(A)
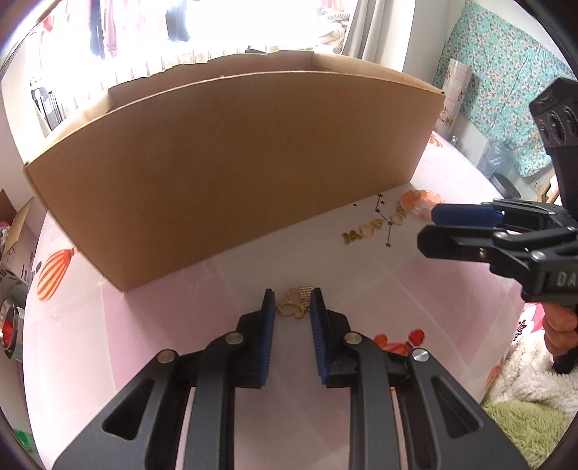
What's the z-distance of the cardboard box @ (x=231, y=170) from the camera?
0.104 meters
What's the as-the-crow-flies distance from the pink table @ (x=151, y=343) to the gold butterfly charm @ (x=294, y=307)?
0.094 meters
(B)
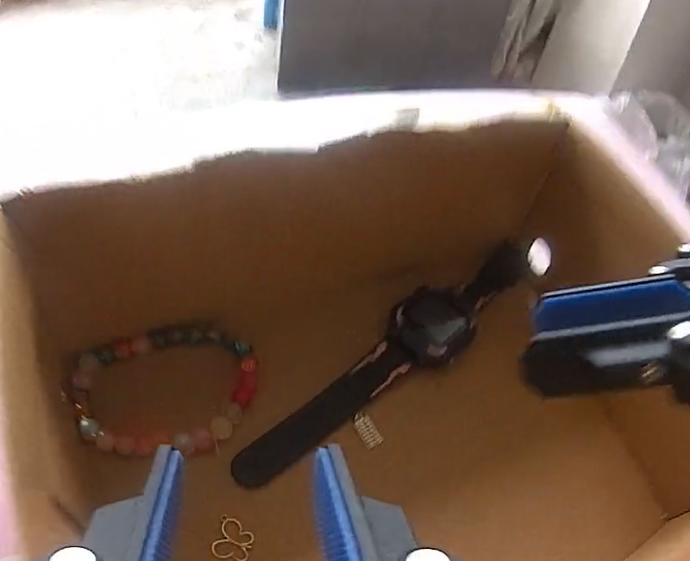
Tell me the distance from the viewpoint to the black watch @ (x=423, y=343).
0.270 meters
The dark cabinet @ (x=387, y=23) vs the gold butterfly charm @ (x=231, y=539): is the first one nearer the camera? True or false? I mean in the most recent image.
false
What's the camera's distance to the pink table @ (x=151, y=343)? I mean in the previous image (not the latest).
0.109 meters
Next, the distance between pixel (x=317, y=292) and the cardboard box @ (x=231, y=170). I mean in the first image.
0.078 meters
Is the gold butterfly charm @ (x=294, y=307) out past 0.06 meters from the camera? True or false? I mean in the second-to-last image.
true
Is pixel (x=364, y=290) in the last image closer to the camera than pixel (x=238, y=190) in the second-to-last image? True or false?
false
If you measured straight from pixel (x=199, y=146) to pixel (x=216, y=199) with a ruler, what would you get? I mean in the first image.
0.034 meters
